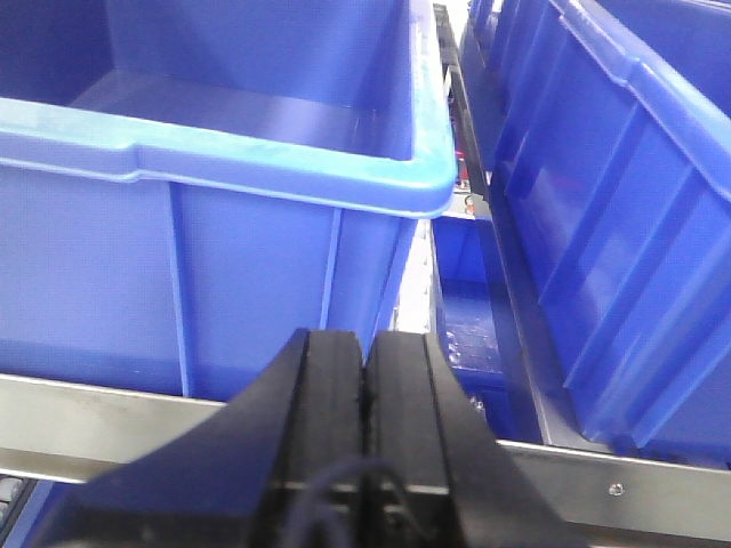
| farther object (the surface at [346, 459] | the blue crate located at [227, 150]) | The blue crate located at [227, 150] |
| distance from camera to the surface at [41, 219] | 9.3 in |
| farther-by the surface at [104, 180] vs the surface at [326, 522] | 5.8 in |
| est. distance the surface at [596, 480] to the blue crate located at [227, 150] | 10.5 in |
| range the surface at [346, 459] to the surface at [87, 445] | 12.2 in |
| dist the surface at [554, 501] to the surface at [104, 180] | 11.4 in |
